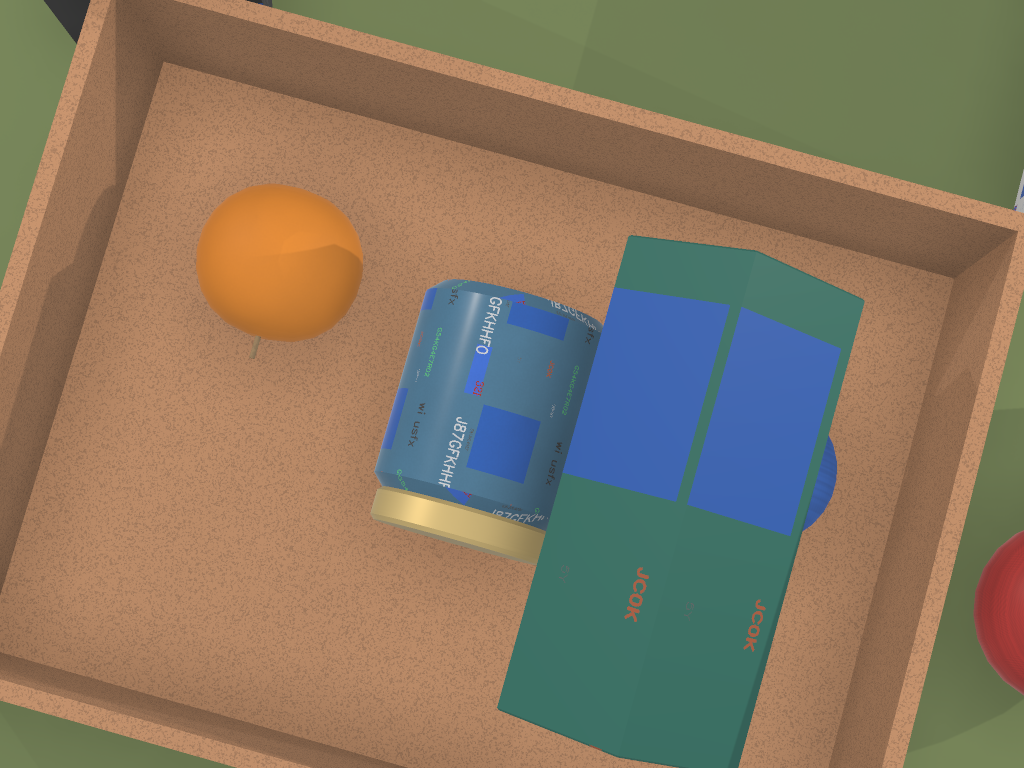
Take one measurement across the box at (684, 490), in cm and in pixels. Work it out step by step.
True span: about 20.2 cm
Opposite edges: (612, 755), (750, 250)
Span in the image = sqrt((750 - 612)^2 + (755 - 250)^2) = 524 px
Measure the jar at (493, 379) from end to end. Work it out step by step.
True span: about 11.0 cm
Opposite edges: (448, 541), (518, 291)
Span in the image = sqrt((518 - 448)^2 + (541 - 291)^2) = 260 px
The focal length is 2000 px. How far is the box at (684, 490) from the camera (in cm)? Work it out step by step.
Distance from the camera = focal length * true span / span in the image = 2000 * 20.2 / 524 = 77.1 cm
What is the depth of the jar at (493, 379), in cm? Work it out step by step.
Distance from the camera = focal length * true span / span in the image = 2000 * 11.0 / 260 = 84.6 cm
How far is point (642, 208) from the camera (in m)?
0.935
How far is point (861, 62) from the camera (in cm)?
94.6
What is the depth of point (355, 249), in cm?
88.2
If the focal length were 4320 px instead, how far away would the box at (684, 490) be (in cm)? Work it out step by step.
Distance from the camera = focal length * true span / span in the image = 4320 * 20.2 / 524 = 166.5 cm
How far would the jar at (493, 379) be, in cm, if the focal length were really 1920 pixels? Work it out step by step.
Distance from the camera = focal length * true span / span in the image = 1920 * 11.0 / 260 = 81.2 cm
